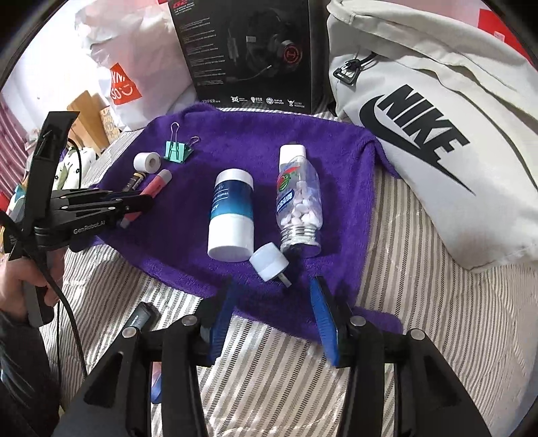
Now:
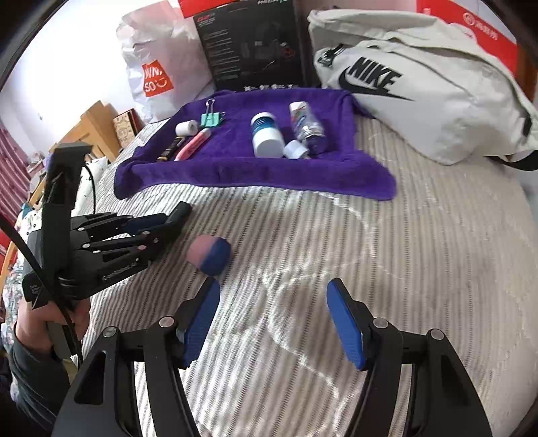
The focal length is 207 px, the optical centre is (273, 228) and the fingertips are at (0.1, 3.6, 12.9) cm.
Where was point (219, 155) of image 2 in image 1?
[174, 222]
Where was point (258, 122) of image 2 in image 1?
[221, 192]
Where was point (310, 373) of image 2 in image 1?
out of view
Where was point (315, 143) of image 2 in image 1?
[302, 248]
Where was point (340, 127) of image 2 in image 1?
[349, 201]
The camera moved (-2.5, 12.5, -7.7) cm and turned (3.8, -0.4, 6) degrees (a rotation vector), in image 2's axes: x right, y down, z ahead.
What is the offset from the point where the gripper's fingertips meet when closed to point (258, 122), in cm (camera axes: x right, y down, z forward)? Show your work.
In image 1: (221, 192)
Lens distortion: too large to triangulate
Depth by eye: about 24.3 cm
Right of the camera: about -1.9 cm
Down from the camera: about -13.7 cm
From the fingertips = (right, down, depth) - fingertips = (-1.9, -13.7, 24.3) - (0.1, 3.6, 12.9) = (-2.0, -17.3, 11.4) cm
Between the fingers? no
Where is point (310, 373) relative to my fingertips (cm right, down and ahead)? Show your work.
In image 1: out of view, so can't triangulate
Depth by eye: about 12.6 cm
Right of the camera: about 2.7 cm
Down from the camera: about 10.9 cm
From the fingertips = (right, down, depth) - fingertips = (2.7, 10.9, 12.6) - (0.1, 3.6, 12.9) = (2.6, 7.3, -0.3) cm
Between the fingers? no
